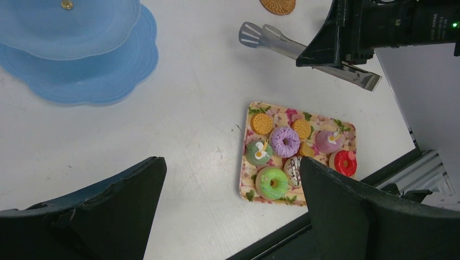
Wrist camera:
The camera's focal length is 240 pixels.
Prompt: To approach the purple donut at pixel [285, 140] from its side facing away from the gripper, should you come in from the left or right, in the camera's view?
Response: right

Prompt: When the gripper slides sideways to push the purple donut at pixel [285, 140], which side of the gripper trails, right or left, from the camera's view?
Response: left

